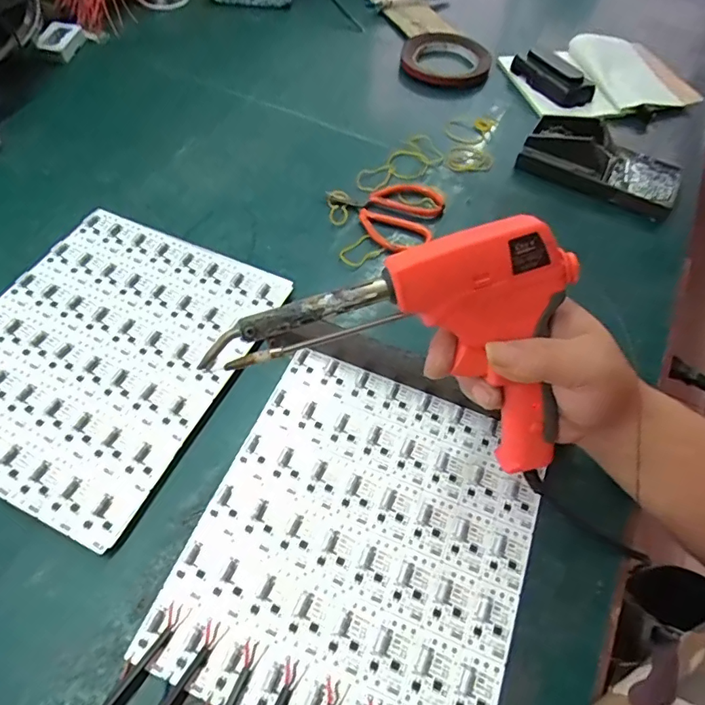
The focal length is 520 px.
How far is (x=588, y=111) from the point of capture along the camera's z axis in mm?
642

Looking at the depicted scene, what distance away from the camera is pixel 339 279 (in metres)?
0.455

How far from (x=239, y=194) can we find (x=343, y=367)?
237mm

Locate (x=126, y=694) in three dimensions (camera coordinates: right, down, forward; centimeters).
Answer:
(-12.5, 18.9, 28.6)

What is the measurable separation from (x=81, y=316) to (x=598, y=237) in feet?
1.532

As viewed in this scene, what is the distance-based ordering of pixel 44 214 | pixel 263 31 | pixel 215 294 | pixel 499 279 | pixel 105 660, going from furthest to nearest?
1. pixel 263 31
2. pixel 44 214
3. pixel 215 294
4. pixel 105 660
5. pixel 499 279

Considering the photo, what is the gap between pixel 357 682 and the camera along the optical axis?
29.2cm

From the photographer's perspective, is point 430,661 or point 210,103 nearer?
point 430,661

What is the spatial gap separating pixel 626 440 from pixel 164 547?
29.3 cm

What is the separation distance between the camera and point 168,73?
0.648 meters

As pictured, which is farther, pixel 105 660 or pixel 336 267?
pixel 336 267

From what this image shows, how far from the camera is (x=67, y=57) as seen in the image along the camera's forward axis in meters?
0.638

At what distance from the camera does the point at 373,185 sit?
1.730 ft

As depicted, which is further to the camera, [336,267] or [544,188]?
[544,188]

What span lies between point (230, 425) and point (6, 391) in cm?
16.5

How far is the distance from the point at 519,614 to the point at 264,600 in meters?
0.156

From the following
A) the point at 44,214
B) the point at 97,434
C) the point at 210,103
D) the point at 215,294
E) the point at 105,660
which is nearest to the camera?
the point at 105,660

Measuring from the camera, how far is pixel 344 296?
10.36 inches

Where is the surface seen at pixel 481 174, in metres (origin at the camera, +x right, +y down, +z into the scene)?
(0.136, -0.187, 0.543)

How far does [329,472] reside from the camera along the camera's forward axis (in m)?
0.356

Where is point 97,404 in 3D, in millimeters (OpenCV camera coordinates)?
(-184, 37, 371)

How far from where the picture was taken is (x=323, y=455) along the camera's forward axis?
364 millimetres

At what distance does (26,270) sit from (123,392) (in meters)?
0.172
